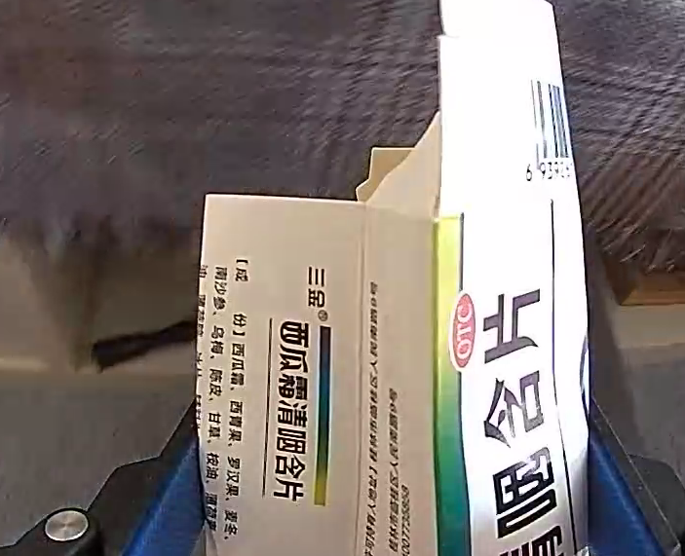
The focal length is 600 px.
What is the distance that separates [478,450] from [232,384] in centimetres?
4.5

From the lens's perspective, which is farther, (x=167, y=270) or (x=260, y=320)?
(x=167, y=270)

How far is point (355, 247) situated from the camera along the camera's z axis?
0.340 feet

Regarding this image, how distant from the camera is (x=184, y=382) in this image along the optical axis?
461 mm

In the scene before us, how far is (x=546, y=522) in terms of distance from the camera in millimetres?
88

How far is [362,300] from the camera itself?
0.328ft

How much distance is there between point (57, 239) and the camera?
0.25m

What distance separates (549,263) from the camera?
0.09 meters

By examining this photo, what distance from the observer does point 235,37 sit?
174 mm

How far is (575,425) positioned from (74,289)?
397 millimetres

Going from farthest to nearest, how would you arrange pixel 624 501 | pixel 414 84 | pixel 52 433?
pixel 52 433 > pixel 414 84 > pixel 624 501

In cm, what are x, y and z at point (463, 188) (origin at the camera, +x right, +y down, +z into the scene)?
(1.7, -1.3, 8.5)

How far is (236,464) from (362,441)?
0.078 feet

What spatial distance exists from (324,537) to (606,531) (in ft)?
0.16

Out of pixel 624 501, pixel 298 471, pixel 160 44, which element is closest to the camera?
pixel 624 501

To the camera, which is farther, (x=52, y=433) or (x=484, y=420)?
(x=52, y=433)

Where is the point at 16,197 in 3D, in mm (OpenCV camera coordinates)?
(-136, -32, 221)

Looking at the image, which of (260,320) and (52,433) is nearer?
(260,320)

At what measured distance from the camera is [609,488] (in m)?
0.08

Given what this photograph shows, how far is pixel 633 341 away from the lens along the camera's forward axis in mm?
498

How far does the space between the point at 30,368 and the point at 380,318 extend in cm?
42.3

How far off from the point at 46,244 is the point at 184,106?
109 mm

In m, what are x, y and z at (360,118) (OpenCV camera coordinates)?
(0.006, -0.057, 0.208)
